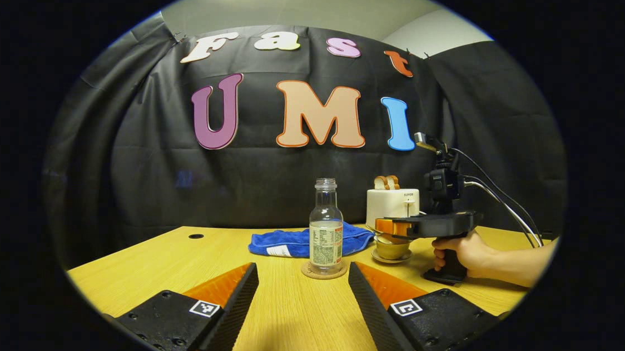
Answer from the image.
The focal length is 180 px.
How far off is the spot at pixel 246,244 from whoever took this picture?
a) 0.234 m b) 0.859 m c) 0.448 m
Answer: c
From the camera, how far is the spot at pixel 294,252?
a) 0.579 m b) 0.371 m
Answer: b
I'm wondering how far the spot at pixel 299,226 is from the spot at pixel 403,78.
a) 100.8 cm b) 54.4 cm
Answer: a
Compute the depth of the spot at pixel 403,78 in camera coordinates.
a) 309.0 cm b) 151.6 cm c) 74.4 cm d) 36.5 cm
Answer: c
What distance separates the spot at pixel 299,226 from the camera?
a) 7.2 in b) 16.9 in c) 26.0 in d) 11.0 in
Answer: c
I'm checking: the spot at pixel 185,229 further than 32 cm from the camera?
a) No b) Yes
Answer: b
